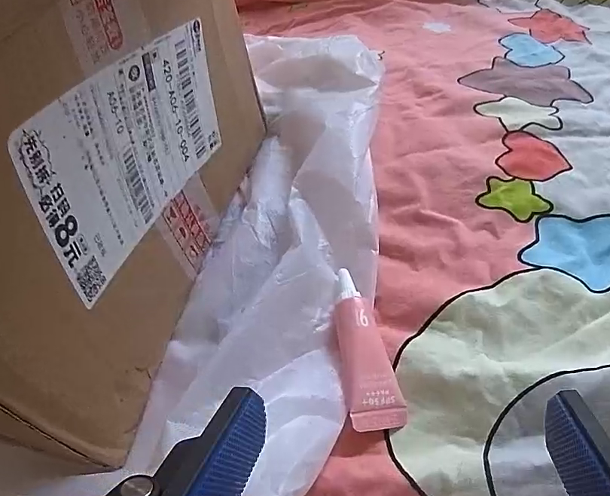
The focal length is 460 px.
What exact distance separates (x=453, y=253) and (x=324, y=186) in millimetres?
71

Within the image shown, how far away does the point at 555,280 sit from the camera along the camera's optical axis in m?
0.188

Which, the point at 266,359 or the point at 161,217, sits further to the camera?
the point at 161,217

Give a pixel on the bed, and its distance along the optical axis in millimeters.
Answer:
(573, 240), 203 millimeters

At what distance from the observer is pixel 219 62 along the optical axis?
0.234 meters

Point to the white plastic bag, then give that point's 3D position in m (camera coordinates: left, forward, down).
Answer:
(309, 211), at (-0.002, 0.224, -0.018)

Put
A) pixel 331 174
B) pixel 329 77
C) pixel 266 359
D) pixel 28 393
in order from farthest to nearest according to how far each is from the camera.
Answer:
pixel 329 77 > pixel 331 174 > pixel 266 359 > pixel 28 393

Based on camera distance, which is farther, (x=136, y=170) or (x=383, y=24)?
(x=383, y=24)

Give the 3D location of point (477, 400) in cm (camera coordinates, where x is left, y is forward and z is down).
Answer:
(-6.5, 16.4, 6.0)

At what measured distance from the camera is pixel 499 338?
0.589 ft

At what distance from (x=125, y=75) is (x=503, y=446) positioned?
205mm

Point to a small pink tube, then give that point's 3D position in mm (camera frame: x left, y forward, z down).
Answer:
(364, 364), at (-23, 182, 47)

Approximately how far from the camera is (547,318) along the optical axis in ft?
0.587

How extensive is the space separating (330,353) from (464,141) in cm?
15.8

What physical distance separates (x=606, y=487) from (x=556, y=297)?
0.135m

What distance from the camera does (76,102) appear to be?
0.144 metres

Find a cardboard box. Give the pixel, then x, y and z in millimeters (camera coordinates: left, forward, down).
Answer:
[46, 165], at (88, 136, -28)

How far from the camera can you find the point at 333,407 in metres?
0.171

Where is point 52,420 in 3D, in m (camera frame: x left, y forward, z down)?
(0.093, 0.140, 0.058)

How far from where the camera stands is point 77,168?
15.1 cm

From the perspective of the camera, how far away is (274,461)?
0.144m
